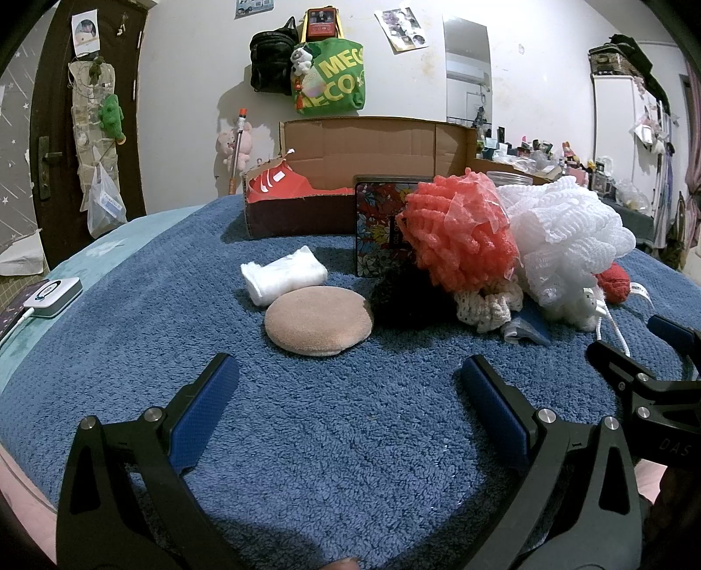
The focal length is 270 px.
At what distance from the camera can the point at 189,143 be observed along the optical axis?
1.125m

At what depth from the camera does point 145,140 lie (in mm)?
1067

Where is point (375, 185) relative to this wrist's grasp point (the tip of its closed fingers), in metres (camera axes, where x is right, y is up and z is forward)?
(0.017, 0.093, 0.029)

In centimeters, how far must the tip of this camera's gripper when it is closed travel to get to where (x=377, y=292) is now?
3.2

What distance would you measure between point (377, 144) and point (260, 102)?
1013 millimetres

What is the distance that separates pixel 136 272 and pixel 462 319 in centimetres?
26.2

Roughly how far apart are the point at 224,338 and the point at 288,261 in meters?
0.061

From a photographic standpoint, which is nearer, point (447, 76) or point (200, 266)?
point (200, 266)

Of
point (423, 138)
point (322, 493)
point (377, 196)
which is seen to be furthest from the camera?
point (423, 138)

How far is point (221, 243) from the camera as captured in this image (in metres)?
0.249

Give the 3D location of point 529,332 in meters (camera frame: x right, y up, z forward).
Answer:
(0.091, -0.026, 0.112)

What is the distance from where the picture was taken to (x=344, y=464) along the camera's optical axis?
0.070 m

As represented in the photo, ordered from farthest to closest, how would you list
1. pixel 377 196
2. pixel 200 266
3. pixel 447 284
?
pixel 200 266, pixel 377 196, pixel 447 284

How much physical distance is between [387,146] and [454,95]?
1098mm

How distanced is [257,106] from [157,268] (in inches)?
49.33

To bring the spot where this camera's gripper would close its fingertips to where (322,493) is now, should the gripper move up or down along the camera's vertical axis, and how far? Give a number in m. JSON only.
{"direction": "down", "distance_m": 0.028}

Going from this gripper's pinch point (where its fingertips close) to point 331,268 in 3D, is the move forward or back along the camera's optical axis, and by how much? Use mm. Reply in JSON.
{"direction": "forward", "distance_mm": 66}

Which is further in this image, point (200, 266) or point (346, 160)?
point (346, 160)

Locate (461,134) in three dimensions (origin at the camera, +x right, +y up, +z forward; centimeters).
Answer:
(21.8, 27.9, 43.4)

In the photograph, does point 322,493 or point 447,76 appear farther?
point 447,76

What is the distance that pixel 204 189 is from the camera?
1253 mm

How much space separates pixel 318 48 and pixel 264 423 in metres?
1.307

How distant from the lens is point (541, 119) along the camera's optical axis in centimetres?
113.9

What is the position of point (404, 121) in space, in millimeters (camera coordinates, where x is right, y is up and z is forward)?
(102, 289, 426)

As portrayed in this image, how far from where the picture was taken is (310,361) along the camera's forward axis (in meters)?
0.113

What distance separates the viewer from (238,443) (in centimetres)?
7.4

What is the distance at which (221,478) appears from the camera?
0.202 feet
